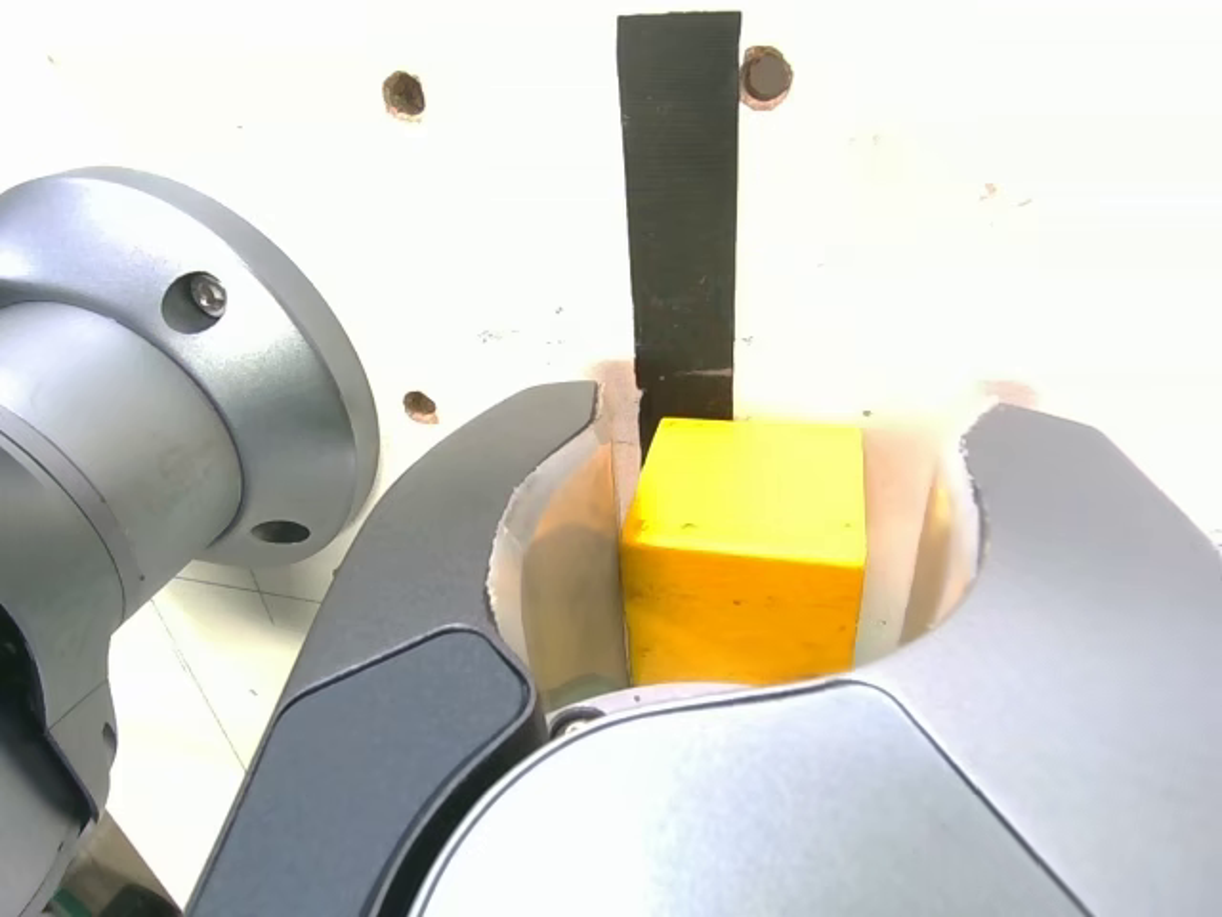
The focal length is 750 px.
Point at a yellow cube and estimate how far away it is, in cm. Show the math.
Pixel: (745, 530)
Endpoints: (621, 551), (865, 551)
Apparent size = 865 − 621 = 244 px
Actual size ≈ 3.8 cm
Depth = focal length × actual size / apparent size = 750 × 3.8 / 244 = 11.7 cm
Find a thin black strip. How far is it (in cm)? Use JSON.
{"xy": [680, 56], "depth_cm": 12.0}
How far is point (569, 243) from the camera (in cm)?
14.2
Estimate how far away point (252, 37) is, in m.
0.14
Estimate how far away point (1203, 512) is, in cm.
13.8
